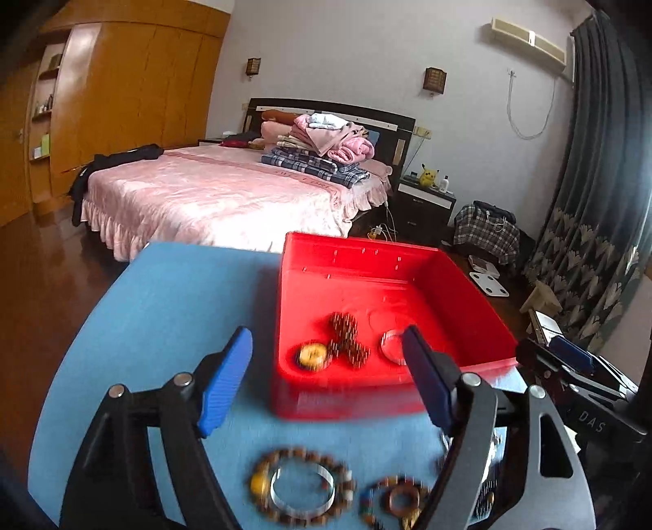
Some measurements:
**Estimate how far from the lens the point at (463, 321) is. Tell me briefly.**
About 298 mm from the camera.

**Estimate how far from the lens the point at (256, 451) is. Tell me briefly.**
About 149 mm from the camera.

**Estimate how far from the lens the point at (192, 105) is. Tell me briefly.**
About 2497 mm from the camera.

